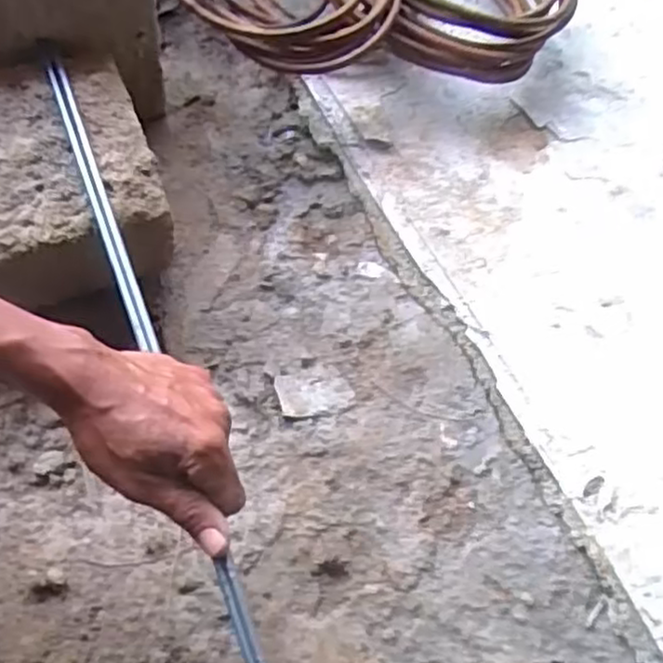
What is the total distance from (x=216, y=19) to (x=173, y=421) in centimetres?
46.4

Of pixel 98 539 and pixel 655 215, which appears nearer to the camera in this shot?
pixel 98 539

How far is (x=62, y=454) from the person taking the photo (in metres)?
0.591

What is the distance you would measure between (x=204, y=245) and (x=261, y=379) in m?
0.155

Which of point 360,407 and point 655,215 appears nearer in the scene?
point 360,407

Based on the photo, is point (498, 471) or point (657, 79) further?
point (657, 79)

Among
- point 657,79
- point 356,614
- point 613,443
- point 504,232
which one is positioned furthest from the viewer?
point 657,79

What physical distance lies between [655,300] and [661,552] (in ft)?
0.760

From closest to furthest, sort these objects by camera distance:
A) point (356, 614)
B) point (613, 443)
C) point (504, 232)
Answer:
point (356, 614) → point (613, 443) → point (504, 232)

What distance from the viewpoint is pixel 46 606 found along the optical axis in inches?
21.08

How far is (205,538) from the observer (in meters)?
0.450

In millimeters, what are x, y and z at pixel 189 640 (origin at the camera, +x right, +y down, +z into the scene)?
(-104, 223, 539)

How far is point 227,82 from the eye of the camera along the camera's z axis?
79.6cm

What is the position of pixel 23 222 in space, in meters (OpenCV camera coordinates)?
(-0.242, -0.086, 0.547)

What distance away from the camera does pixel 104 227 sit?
549 millimetres

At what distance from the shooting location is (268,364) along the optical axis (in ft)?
2.099

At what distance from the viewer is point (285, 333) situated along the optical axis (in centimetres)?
65.5

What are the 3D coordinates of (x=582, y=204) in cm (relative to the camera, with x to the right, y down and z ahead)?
(25.8, -13.2, 73.2)

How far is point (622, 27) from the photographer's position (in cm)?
88.2

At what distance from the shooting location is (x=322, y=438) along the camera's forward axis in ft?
1.981

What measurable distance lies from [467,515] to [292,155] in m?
0.404

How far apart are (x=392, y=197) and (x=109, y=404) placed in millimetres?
387

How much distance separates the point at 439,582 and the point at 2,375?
0.346 meters
